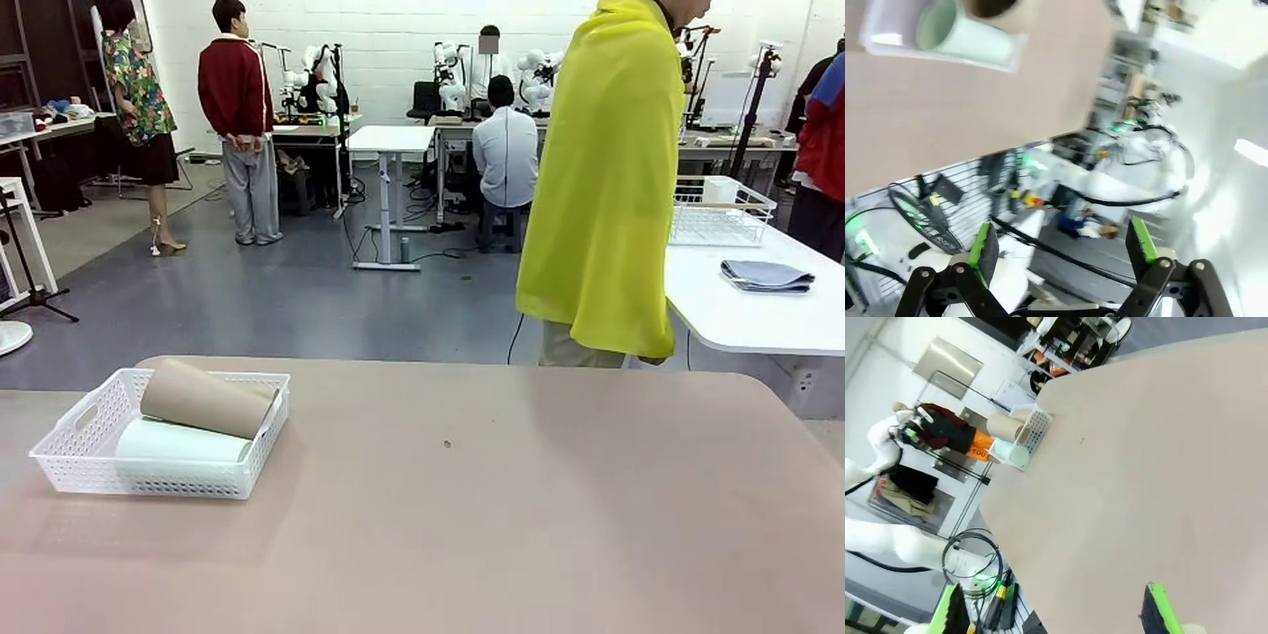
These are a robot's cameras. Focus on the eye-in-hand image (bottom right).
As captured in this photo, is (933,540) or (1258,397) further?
(933,540)

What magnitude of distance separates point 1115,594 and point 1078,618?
0.280 ft

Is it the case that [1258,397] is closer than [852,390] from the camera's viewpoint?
Yes

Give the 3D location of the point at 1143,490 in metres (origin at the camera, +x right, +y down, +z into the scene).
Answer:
(0.139, 0.024, 0.512)

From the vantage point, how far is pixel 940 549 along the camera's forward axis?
106.7 centimetres

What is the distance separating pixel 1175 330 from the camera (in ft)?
7.787

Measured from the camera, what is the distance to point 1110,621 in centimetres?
43.0

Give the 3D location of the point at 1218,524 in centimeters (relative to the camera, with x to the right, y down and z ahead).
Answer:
(19.6, 5.7, 36.1)

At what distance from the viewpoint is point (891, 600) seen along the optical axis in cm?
418.3

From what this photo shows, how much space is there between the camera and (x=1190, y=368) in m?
0.549

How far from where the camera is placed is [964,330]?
13.370 feet

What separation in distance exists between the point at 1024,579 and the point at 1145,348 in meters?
2.505

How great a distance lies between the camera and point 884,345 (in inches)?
146.25

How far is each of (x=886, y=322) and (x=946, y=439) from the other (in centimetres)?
194.7

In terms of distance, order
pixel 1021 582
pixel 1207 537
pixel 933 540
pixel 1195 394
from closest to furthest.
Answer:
pixel 1207 537 < pixel 1195 394 < pixel 1021 582 < pixel 933 540

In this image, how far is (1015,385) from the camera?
4209mm

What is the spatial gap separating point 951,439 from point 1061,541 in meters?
3.208

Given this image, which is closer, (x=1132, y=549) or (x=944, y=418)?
(x=1132, y=549)

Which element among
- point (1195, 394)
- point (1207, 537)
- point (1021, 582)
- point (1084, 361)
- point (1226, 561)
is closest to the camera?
point (1226, 561)

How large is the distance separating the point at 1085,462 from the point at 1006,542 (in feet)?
1.103

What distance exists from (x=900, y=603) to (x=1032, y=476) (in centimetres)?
439.9

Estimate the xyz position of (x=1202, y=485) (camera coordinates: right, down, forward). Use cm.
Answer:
(19.6, 1.1, 41.2)

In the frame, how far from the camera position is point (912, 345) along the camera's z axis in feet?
12.650
